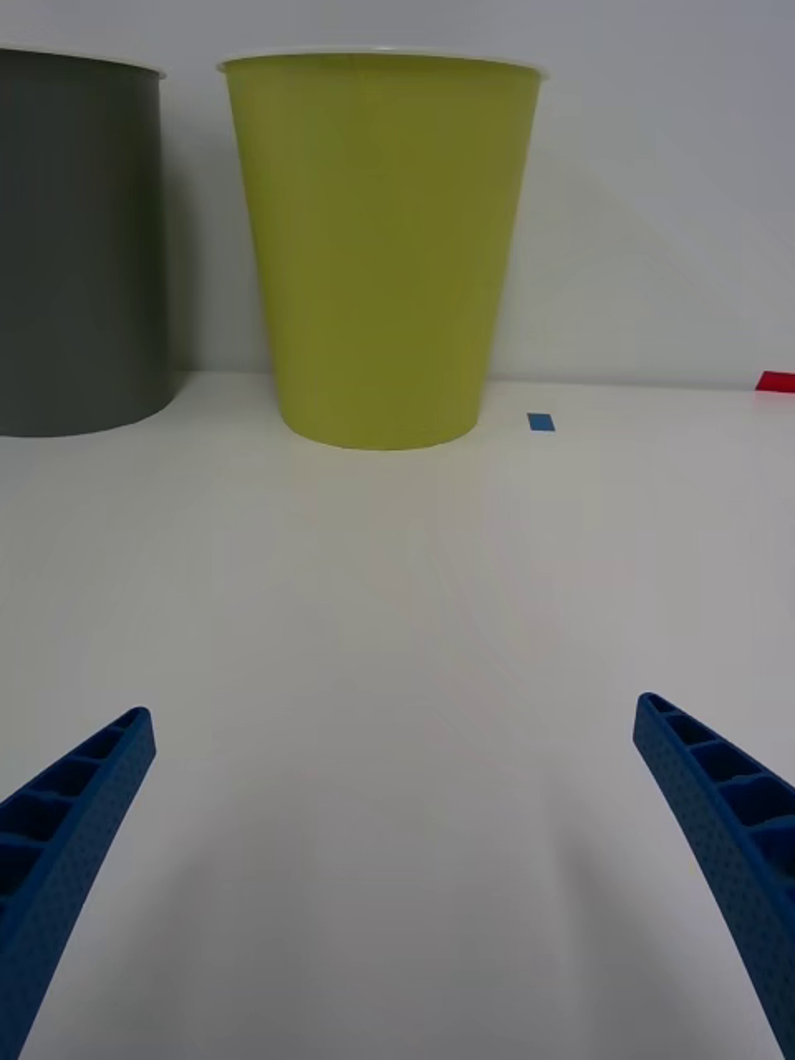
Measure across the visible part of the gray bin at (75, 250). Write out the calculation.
True size: about 22.9 cm
Edge pixels: (90, 60), (90, 431)
Size in the image = 431 - 60 = 371 px
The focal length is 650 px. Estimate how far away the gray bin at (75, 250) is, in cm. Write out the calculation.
Distance = focal length * true size / size in the image = 650 * 22.9 / 371 = 40.1 cm
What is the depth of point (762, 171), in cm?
51.2
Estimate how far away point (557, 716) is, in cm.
24.7
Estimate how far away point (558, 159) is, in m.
0.511
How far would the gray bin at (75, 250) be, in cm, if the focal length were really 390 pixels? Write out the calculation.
Distance = focal length * true size / size in the image = 390 * 22.9 / 371 = 24.1 cm
